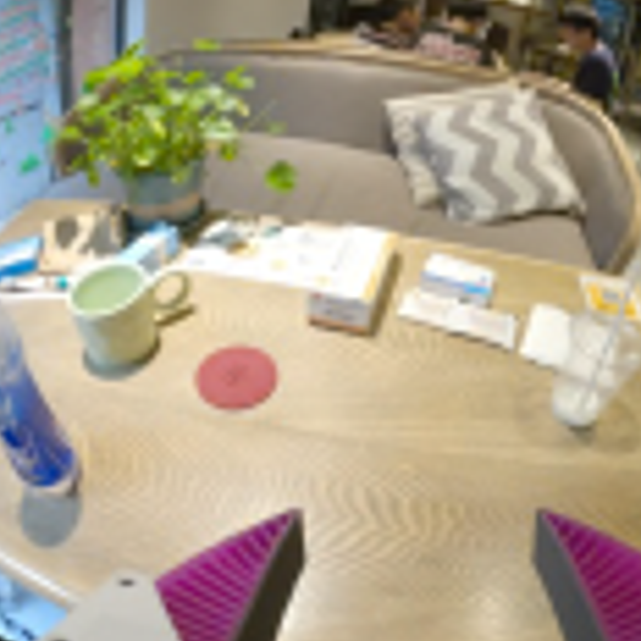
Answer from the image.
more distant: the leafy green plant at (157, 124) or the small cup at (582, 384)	The leafy green plant.
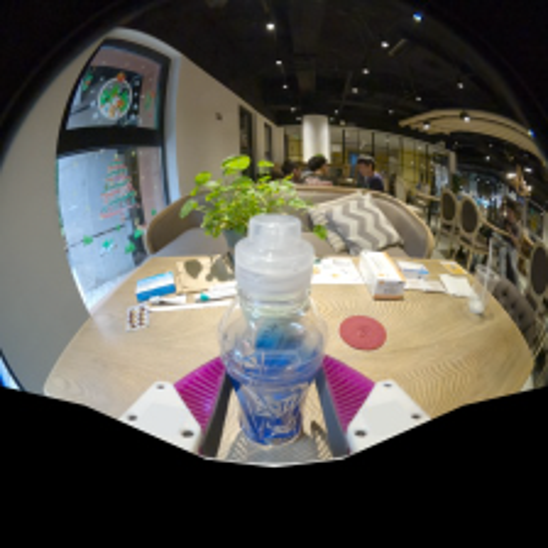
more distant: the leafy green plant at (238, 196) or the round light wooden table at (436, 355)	The leafy green plant.
